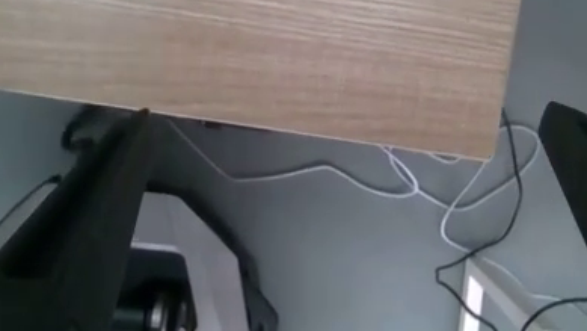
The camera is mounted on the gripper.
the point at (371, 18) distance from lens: 294 mm
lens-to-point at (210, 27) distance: 299 mm
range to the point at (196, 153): 1039 mm
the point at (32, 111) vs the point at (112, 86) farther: The point at (32, 111)
